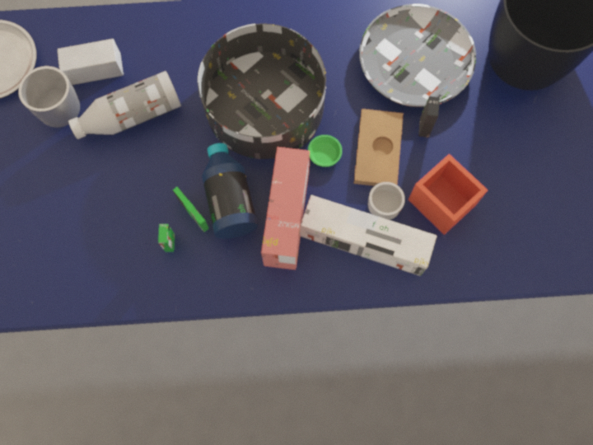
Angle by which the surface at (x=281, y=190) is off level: 0°
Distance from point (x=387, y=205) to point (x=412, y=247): 3.8in
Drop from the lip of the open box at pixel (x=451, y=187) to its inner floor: 2.3in
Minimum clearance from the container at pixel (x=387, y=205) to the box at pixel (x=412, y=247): 0.6in
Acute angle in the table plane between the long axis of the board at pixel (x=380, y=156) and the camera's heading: 8°
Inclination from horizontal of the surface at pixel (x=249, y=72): 0°
